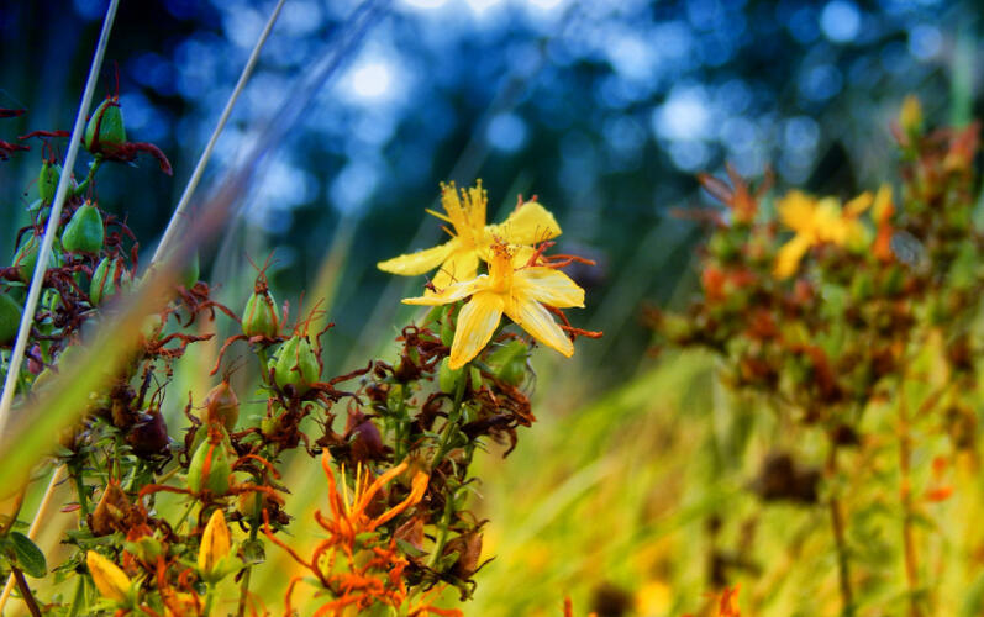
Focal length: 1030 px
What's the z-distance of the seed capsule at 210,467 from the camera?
11.3cm
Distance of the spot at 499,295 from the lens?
13.1cm
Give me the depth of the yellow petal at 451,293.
12.7cm
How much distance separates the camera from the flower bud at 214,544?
11.2cm
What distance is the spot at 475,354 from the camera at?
12.3cm
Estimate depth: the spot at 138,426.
11.5cm
